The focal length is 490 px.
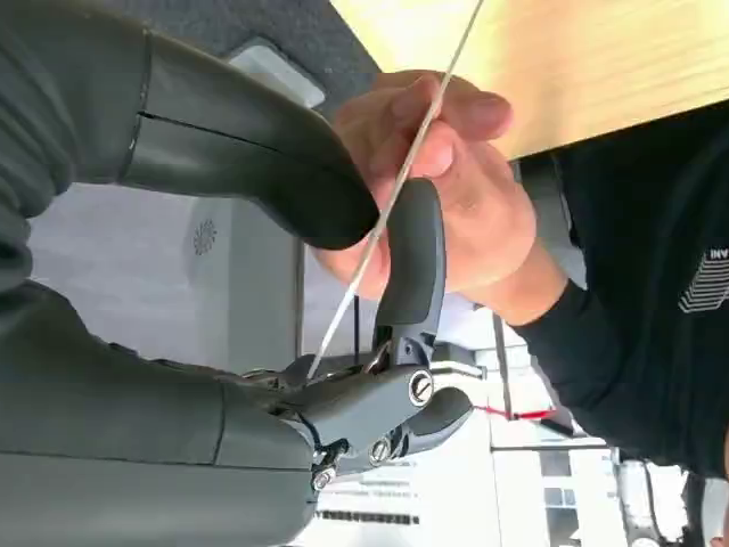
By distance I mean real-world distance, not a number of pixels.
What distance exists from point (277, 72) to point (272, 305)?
64.3 centimetres

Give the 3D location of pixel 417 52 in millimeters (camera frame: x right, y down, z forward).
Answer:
(38, -157, 351)

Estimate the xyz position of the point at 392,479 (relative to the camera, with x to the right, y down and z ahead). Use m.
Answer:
(0.297, 2.199, 5.244)

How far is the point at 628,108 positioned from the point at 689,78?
47 millimetres

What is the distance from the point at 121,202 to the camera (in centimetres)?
214.2

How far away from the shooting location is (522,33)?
0.338 m

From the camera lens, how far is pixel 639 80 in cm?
38.2

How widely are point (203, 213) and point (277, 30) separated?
0.507m

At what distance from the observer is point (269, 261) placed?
4.206ft

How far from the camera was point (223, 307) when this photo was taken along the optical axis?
1.149 m

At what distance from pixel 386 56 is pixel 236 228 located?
36.21 inches

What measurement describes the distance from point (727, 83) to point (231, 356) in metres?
0.988

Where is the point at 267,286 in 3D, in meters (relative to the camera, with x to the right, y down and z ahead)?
(-0.246, 0.033, 1.252)

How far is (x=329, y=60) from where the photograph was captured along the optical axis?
4.501 feet

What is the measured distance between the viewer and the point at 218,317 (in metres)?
1.154

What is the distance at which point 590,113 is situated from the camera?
418mm

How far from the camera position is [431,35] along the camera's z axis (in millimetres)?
337
